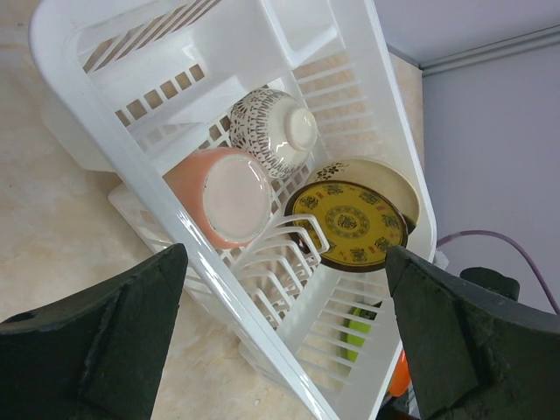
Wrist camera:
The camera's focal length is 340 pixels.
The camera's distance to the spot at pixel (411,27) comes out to 66 cm.
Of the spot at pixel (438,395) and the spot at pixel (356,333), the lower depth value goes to the spot at pixel (438,395).
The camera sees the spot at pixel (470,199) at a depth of 83 cm.
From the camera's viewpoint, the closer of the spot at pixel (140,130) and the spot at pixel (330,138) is the spot at pixel (140,130).
